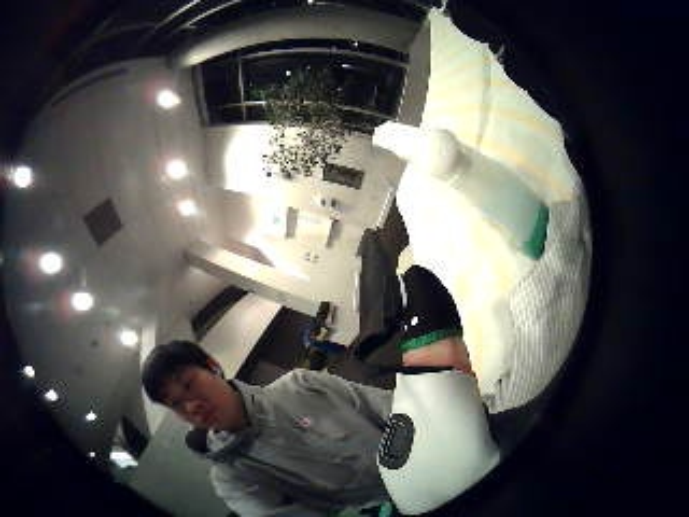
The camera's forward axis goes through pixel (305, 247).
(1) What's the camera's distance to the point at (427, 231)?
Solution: approx. 0.248m
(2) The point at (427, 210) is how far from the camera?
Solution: approx. 0.252m
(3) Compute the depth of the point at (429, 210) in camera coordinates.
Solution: approx. 0.246m
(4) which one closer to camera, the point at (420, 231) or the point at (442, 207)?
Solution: the point at (442, 207)
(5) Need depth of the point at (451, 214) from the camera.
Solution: approx. 0.191m
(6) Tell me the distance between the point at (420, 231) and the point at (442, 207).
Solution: approx. 0.064m
